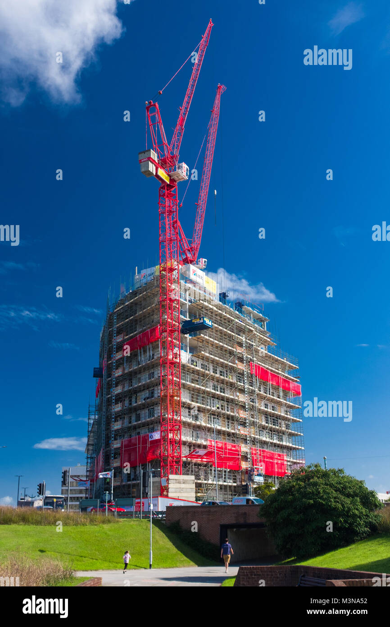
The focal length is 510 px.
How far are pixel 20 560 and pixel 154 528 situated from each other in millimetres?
20606

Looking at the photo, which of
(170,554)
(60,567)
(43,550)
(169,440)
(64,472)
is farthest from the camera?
(169,440)

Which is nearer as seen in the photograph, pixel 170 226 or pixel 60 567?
pixel 60 567

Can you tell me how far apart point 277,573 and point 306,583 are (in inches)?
111

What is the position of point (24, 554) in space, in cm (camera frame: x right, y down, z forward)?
(-1038, 1470, 3145)

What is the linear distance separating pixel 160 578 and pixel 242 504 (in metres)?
15.4

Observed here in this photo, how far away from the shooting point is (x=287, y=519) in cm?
3362

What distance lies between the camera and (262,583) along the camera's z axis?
22.5 meters

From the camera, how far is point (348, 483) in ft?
115

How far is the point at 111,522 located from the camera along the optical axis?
43.5 meters

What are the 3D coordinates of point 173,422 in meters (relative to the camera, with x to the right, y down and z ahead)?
(-2.96, 15.12, 71.31)

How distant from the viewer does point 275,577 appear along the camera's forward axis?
23.1 meters

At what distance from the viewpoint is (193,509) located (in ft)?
153

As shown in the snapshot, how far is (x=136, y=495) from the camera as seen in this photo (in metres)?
71.6

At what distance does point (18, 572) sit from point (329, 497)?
19538mm

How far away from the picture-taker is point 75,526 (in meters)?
40.8

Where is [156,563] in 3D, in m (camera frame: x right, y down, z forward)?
(-2.91, 18.65, 38.53)

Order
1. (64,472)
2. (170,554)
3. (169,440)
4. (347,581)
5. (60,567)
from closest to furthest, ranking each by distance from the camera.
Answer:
(347,581) < (60,567) < (170,554) < (64,472) < (169,440)

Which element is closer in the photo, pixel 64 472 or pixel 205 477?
pixel 64 472

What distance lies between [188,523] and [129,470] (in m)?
28.9

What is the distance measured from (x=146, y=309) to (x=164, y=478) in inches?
1032

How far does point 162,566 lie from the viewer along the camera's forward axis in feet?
126

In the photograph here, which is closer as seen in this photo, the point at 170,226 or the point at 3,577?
the point at 3,577
